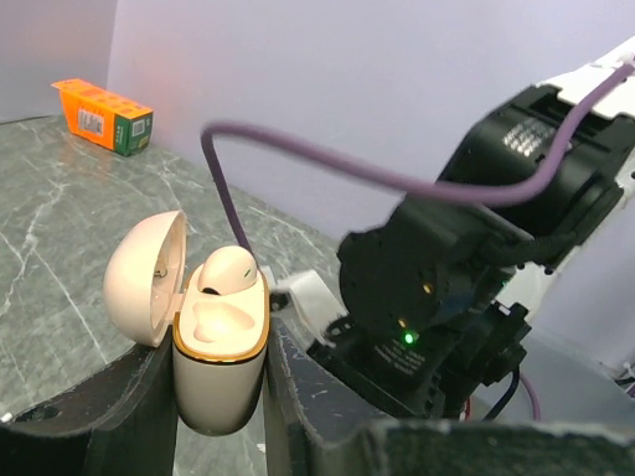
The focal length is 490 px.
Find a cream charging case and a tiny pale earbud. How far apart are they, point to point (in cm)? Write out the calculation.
Cream charging case: at (220, 332), depth ≈ 11.3 cm
Tiny pale earbud: at (228, 272), depth ≈ 13.0 cm
Offset in the image plane ≈ 1.4 cm
Depth offset = 13.0 - 11.3 = 1.7 cm
Distance = √(offset in the image plane² + depth offset²) = √(1.4² + 1.7²) = 2.2 cm
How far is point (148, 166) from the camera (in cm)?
81.1
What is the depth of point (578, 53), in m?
0.581
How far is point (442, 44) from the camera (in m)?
0.646
